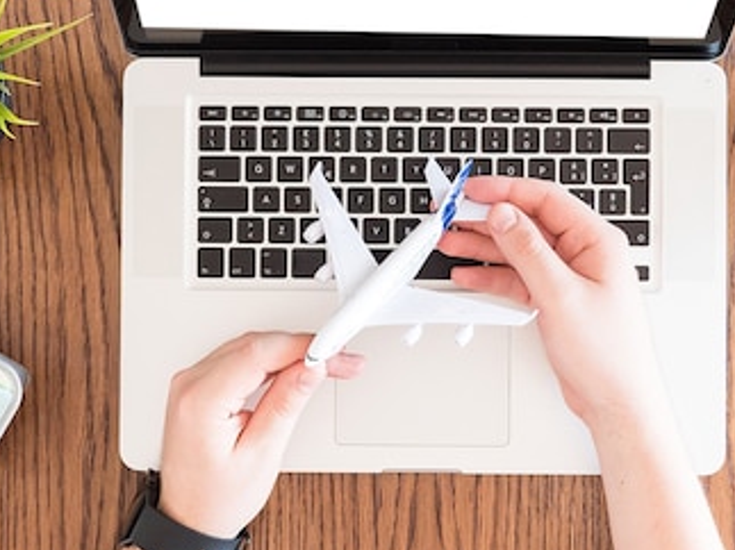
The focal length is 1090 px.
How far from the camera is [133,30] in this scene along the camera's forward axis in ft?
2.48

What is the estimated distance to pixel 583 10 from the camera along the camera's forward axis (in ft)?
2.42

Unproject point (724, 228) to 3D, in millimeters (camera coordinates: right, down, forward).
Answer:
(255, -33, 775)

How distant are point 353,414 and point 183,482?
0.42ft

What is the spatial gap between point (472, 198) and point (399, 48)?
0.12 metres

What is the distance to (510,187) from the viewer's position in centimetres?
74

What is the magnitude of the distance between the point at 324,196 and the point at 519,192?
0.13m

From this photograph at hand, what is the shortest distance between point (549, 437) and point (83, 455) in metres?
0.34

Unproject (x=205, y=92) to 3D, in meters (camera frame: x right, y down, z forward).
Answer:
(-0.12, -0.13, 0.77)

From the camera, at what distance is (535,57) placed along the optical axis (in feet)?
2.50

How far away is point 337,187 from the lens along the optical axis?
2.50 ft

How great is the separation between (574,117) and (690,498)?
10.8 inches

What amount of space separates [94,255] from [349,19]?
26 cm

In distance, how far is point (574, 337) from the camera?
2.38 feet

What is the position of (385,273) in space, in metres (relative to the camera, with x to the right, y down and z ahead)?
(0.01, 0.00, 0.70)

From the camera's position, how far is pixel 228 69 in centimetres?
77

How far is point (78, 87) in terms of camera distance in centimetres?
80

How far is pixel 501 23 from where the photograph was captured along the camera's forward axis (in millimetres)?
747
